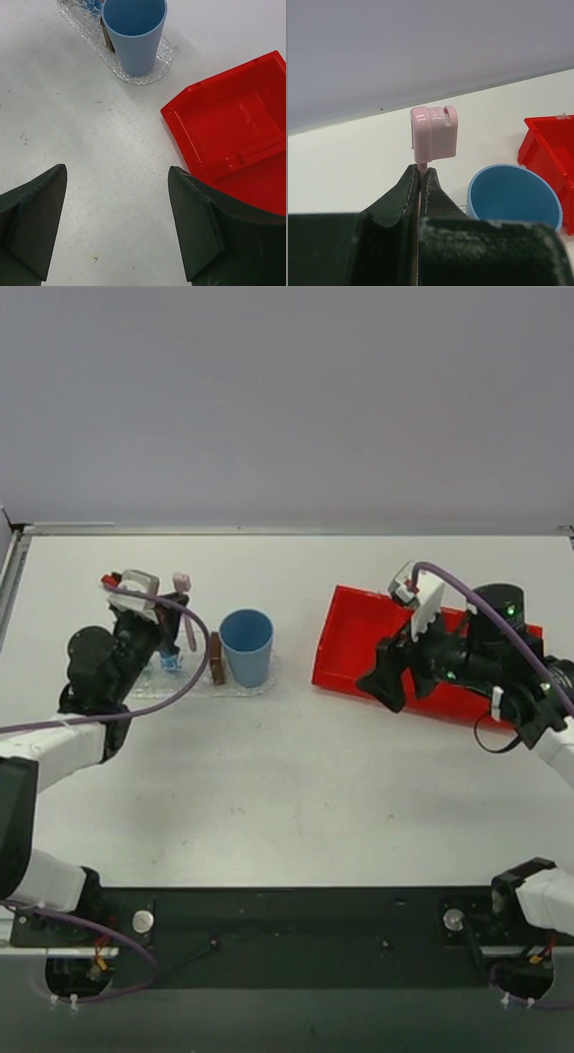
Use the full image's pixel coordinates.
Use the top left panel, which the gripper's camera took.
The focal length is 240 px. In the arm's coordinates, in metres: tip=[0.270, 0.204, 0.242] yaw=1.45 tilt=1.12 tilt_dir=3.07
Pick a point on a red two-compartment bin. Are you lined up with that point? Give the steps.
Red two-compartment bin: pixel (230, 118)
Going straight down, the gripper lands at: (133, 191)
Error right in the image ~ 0.164 m
Error up in the image ~ 0.119 m
Image right, in the arm's axes = (cos(yaw), sin(yaw)) = (cos(1.45), sin(1.45)) = (0.121, 0.993)
Image up, in the arm's axes = (-sin(yaw), cos(yaw)) = (-0.993, 0.121)
Move = error right * image right + error up * image up = 0.164 * (0.121, 0.993) + 0.119 * (-0.993, 0.121) = (-0.098, 0.177) m
Goal = tip + move = (0.270, 0.204) + (-0.098, 0.177) = (0.172, 0.381) m
Distance to move = sqrt((-0.098)**2 + 0.177**2) = 0.202 m
Lined up (within 0.02 m)? 0.202 >= 0.02, so no
